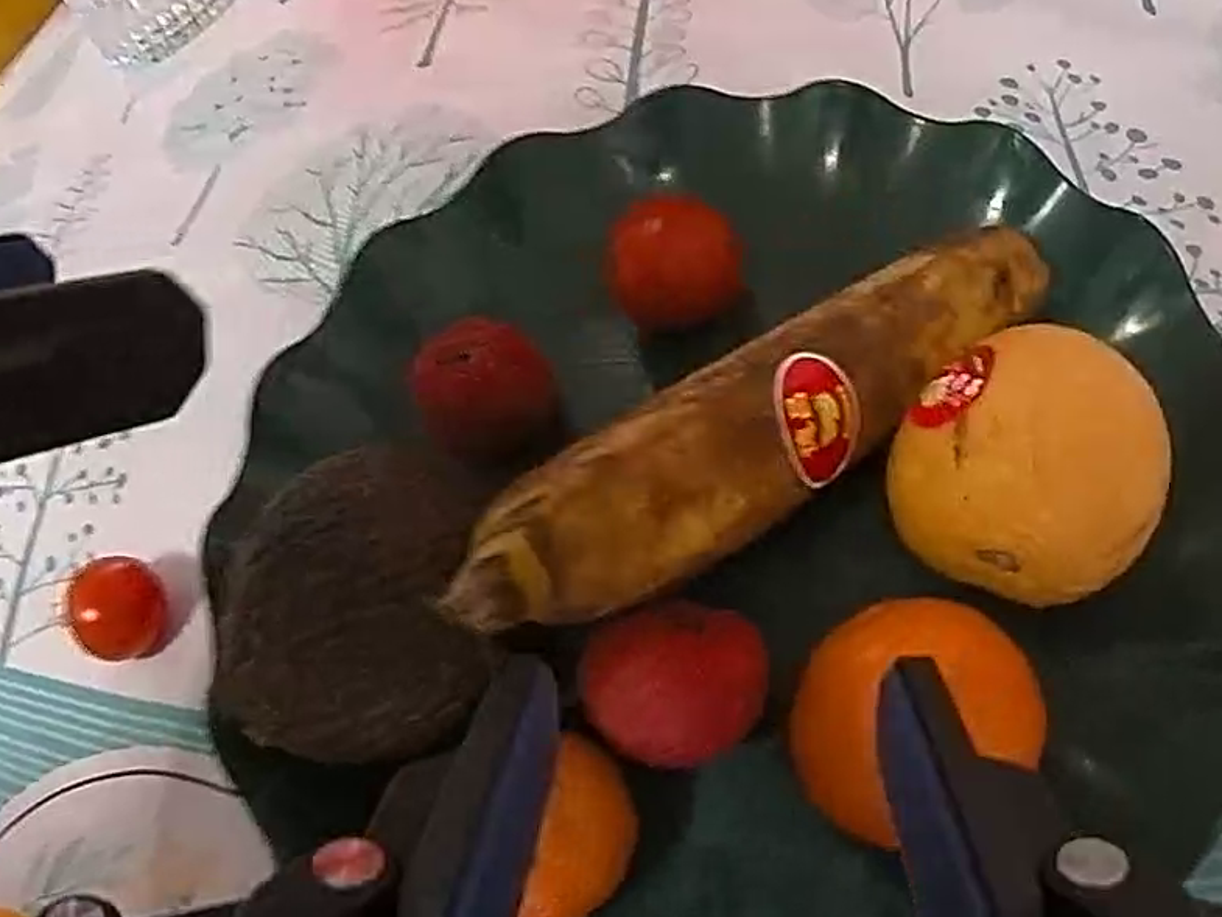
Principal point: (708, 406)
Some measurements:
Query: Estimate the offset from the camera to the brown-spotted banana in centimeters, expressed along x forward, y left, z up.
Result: (16.9, 0.0, -0.6)
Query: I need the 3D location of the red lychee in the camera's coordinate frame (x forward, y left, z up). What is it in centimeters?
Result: (16.1, 0.7, -4.3)
